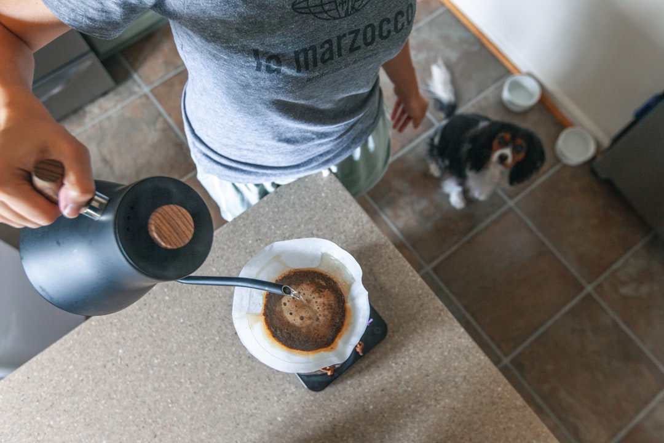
The estimated width of the white dog bowl at <575, 146> is 10.8 centimeters.
The width across the tricolor cavalier king charles spaniel works out to 21.4 centimeters.
Measured from the camera, the black gooseneck kettle at <122, 243> is 58.3 centimeters away.
